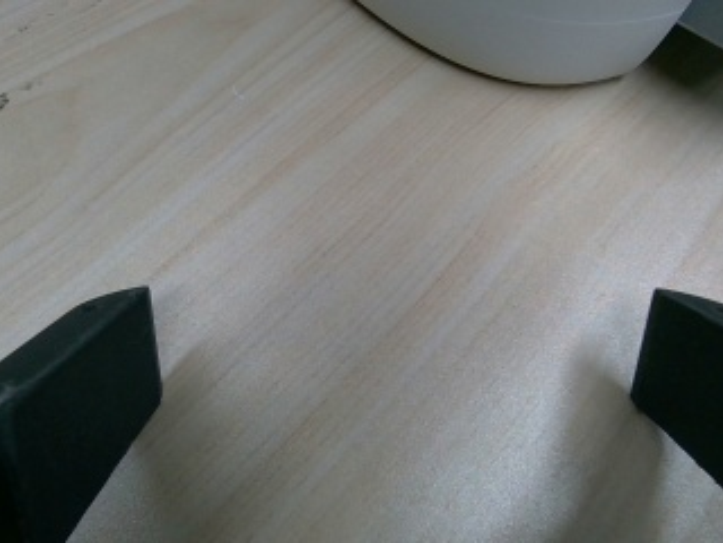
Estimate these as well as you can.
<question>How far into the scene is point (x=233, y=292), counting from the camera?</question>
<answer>11 cm</answer>
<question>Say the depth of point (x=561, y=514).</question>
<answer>9 cm</answer>
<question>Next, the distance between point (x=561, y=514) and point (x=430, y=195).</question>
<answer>7 cm</answer>
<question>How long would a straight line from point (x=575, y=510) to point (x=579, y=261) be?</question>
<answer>5 cm</answer>
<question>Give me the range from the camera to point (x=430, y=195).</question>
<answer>12 cm</answer>
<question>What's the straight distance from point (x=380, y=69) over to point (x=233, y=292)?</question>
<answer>8 cm</answer>
